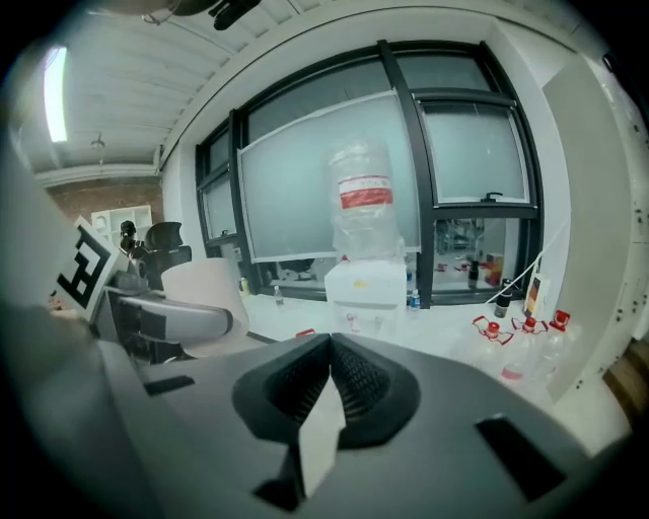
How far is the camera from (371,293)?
0.497 metres

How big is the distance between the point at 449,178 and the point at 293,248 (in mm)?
1305

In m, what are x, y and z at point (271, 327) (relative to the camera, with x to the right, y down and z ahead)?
(-0.409, 0.498, 1.006)

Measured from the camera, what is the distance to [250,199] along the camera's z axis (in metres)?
1.393

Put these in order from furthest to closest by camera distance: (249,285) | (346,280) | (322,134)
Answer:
1. (249,285)
2. (322,134)
3. (346,280)

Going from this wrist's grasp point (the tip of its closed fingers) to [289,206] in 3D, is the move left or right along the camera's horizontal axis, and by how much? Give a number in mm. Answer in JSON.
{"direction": "left", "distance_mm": 325}

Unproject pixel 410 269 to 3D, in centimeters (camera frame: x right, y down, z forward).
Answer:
(62.9, 8.1, 109.4)

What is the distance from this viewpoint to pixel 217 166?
1.562m

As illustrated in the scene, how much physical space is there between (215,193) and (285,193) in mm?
1147

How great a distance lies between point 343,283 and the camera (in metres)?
0.534

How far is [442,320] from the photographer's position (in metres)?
0.800

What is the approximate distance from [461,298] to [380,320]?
0.836 metres

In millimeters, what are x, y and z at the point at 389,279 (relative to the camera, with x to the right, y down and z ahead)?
(195, 66, 464)

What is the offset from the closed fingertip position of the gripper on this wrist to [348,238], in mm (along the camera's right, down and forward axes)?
(78, -124, 433)

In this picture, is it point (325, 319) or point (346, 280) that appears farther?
point (325, 319)

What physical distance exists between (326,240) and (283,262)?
0.534 m

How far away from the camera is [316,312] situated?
113.2 centimetres

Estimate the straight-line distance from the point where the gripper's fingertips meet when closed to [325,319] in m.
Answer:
0.999

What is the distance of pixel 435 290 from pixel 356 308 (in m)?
0.853

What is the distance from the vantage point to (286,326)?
1.004 metres

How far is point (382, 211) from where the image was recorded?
484 millimetres

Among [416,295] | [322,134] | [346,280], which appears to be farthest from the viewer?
[322,134]

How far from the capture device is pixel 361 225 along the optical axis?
503 mm

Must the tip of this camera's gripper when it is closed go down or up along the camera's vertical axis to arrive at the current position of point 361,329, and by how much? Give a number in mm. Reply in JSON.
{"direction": "down", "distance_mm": 242}

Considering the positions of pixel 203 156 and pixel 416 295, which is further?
pixel 203 156

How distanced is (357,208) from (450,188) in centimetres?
80.0

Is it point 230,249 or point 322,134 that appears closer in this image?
point 322,134
